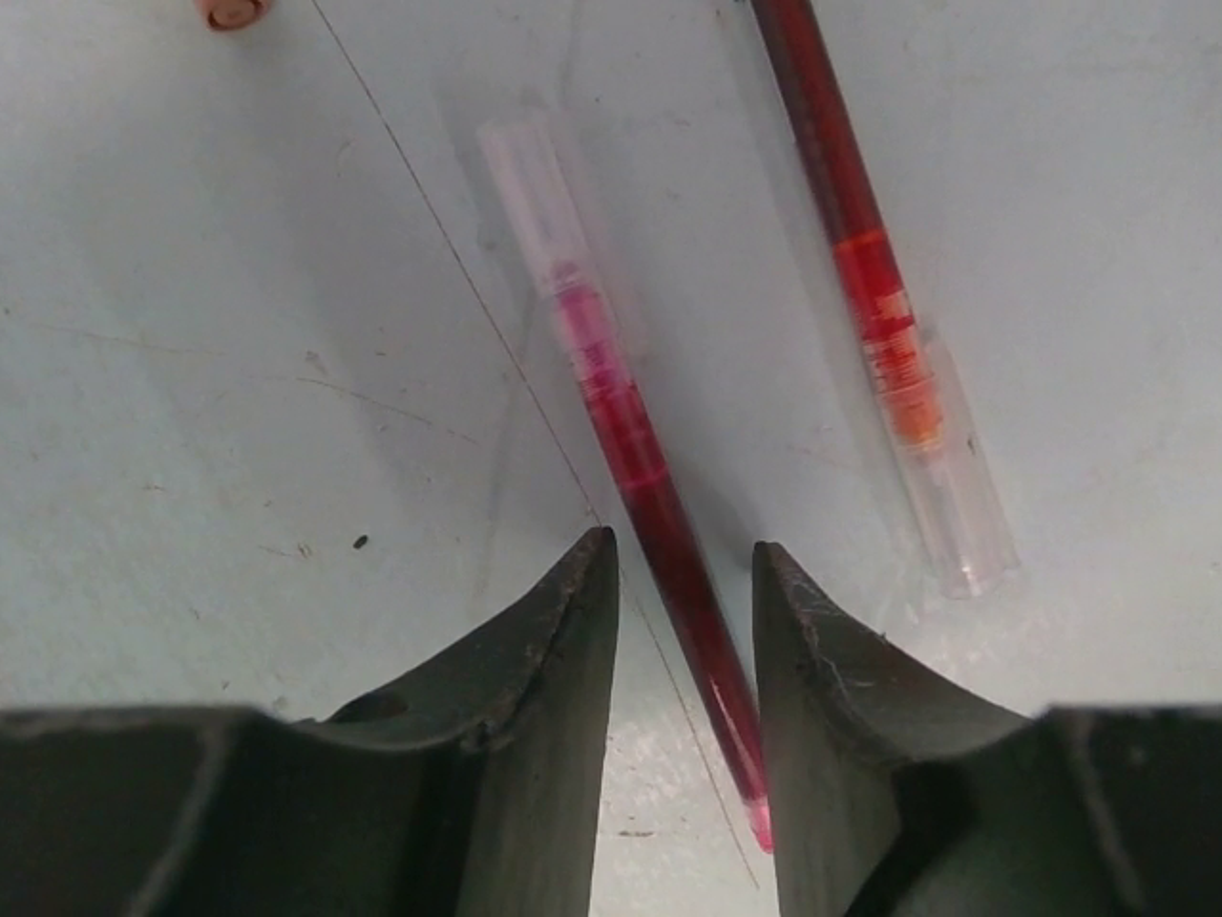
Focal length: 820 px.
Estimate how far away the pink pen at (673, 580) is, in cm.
15.1
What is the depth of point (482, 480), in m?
0.154
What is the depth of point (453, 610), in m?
0.159
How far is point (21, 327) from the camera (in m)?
0.152
